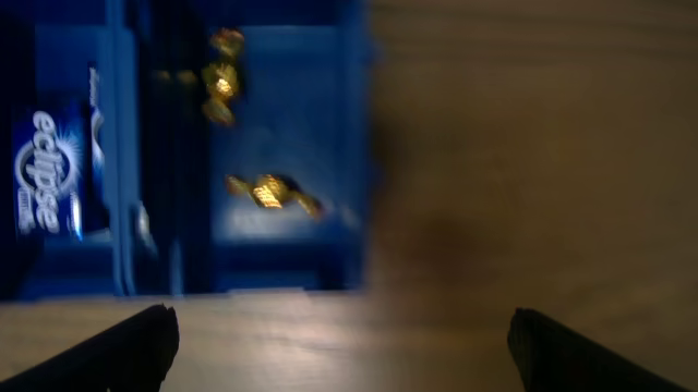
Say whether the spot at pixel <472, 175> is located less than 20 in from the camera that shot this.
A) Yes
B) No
A
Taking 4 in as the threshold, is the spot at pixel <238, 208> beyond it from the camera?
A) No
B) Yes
B
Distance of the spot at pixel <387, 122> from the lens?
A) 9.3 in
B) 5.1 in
A
